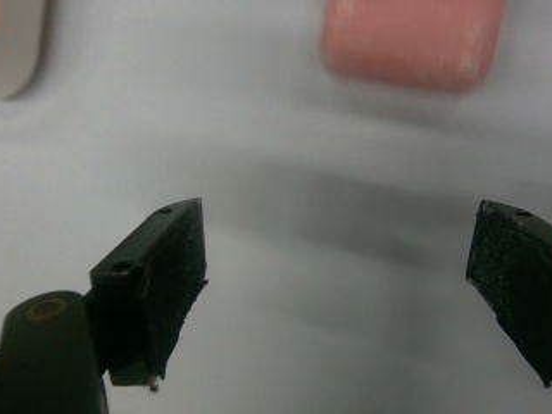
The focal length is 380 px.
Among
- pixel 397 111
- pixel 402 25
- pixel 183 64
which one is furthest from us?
pixel 183 64

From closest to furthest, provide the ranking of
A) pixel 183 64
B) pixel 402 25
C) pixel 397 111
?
1. pixel 402 25
2. pixel 397 111
3. pixel 183 64

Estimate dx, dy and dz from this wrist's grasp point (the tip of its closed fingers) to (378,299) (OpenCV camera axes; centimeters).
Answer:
(2.2, 2.5, 2.3)

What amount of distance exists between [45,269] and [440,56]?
0.583ft

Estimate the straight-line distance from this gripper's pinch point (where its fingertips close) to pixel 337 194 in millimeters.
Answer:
32

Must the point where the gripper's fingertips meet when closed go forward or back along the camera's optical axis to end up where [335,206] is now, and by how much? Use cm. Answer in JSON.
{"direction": "forward", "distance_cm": 2.8}

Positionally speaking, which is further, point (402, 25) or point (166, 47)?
point (166, 47)

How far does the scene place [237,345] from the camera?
0.15 metres

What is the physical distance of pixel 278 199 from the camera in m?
0.14

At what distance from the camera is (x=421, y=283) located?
0.430 feet

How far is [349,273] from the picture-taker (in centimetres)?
13.8

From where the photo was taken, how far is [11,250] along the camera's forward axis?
176 millimetres

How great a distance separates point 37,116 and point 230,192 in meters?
0.10

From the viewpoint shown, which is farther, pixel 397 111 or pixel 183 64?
pixel 183 64

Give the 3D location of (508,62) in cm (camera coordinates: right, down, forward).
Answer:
(8.1, -5.0, 12.5)

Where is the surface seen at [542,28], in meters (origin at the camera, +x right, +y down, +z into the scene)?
(0.092, -0.062, 0.123)

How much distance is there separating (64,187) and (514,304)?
0.17 m

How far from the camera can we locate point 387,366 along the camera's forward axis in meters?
0.13

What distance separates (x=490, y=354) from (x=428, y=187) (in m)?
0.06

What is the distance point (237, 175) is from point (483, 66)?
9.2cm

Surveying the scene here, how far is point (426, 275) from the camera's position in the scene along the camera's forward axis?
0.13m

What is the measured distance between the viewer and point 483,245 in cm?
9.3

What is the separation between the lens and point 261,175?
14.7cm

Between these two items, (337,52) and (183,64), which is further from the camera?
(183,64)

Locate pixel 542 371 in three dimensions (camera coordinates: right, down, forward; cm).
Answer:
(5.3, 3.3, 7.1)

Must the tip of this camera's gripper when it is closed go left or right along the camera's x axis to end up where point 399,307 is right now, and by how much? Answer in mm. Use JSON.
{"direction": "right", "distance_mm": 29}

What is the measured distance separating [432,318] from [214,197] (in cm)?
9.4
